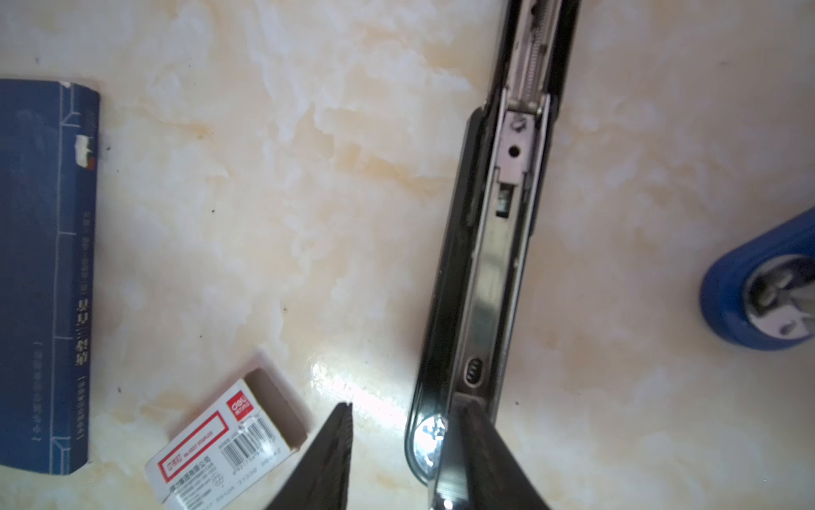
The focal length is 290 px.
<question>Seen from my wrist camera, is the blue booklet above or below my line, and how far in centimetres? Digits only. Positive means up.</question>
<answer>8.5</answer>
<question>Camera-to-blue booklet range in centimetres? Digits only.</question>
<answer>13.7</answer>
<question>Lateral offset direction of the blue booklet relative to the TCP: left or right?</question>
<answer>left</answer>
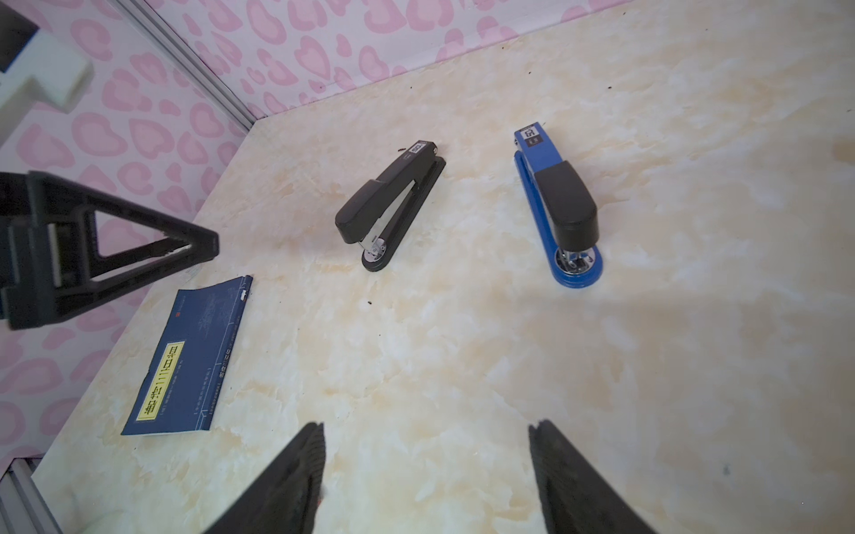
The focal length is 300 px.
<question>Camera-to-blue booklet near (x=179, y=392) range in centimetres? Digits only.</question>
<answer>36.6</answer>
<question>Lateral offset direction of the blue booklet relative to the TCP: left or right?</question>
<answer>left</answer>
